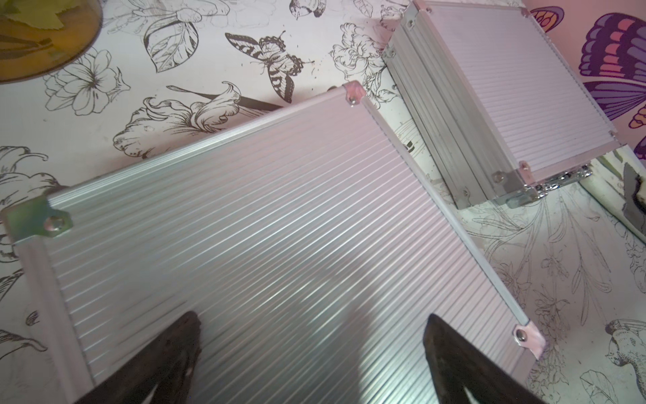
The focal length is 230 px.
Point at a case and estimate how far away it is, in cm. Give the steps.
Location: (286, 228)
Edges: (58, 370), (458, 223)
Span in pixels = sqrt((458 - 58)^2 + (370 - 223)^2) = 426 px
Actual span: about 20.8 cm
Distance from the camera = focal length * actual span / span in pixels = 230 * 20.8 / 426 = 11.2 cm
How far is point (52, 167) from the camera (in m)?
0.16
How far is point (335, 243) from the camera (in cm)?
12.6
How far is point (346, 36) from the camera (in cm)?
28.6
